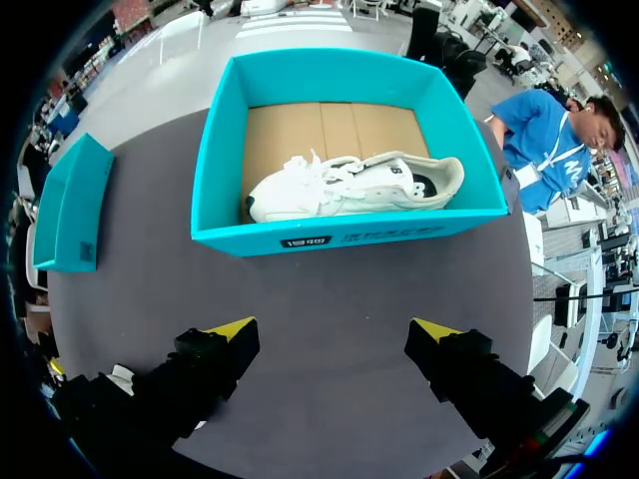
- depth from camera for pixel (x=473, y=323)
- Close to 13 inches.
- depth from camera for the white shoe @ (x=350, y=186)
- Close to 9 inches.
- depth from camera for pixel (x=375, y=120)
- Close to 14 inches.
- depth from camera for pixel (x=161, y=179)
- Close to 12 inches.
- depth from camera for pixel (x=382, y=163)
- Close to 9 inches.
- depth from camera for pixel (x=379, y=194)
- Close to 9 inches.
